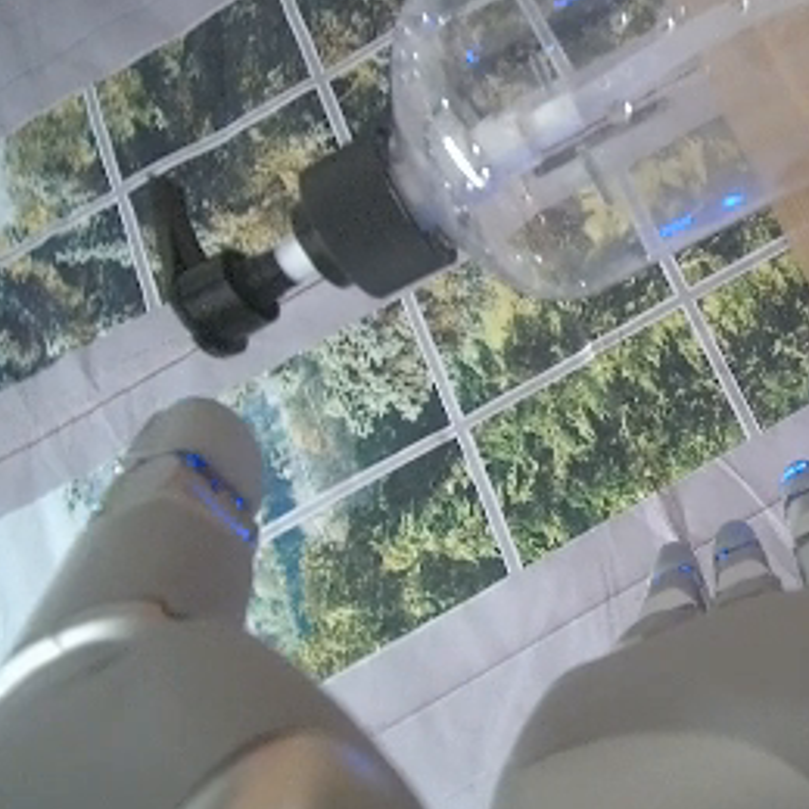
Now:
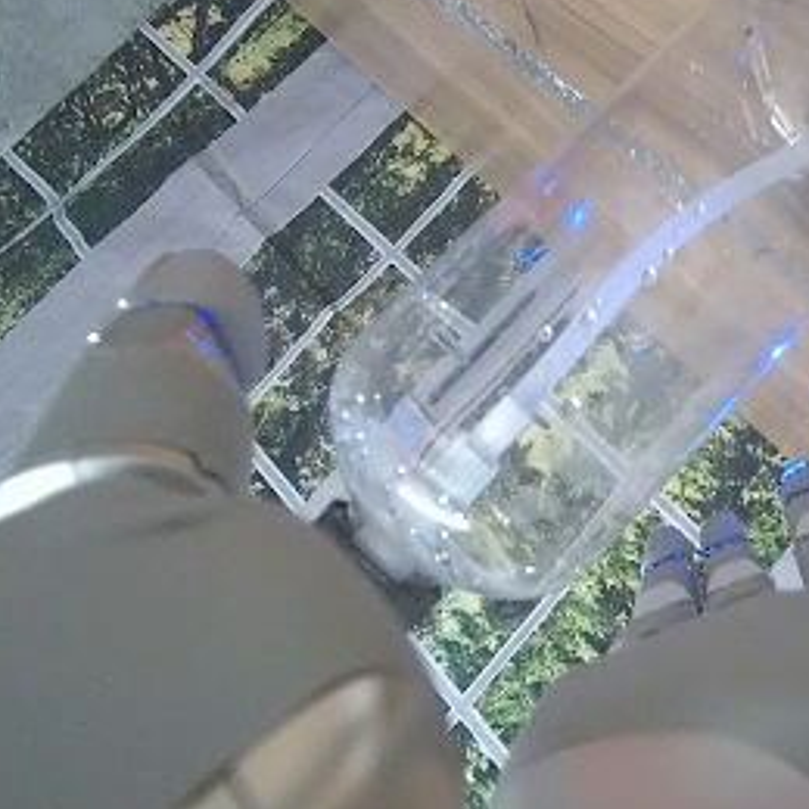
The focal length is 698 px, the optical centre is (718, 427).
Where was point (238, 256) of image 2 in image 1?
out of view
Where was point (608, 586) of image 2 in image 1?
[621, 376]
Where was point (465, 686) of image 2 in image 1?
[467, 410]
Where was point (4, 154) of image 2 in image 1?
out of view
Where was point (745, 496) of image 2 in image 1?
[777, 347]
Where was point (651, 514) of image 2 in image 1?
[683, 327]
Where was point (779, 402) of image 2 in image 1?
out of view
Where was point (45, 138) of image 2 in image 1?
out of view
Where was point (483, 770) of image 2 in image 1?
[463, 487]
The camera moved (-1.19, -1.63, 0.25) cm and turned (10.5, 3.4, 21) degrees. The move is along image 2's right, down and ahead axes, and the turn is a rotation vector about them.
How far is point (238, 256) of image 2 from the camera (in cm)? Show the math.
Match in image 1: out of view, so can't triangulate
Depth ≈ 67.4 cm
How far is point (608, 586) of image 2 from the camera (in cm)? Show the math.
Match in image 1: (621, 376)
Lens distortion: small, but non-square pixels can throw off triangulation
Depth ≈ 52.4 cm
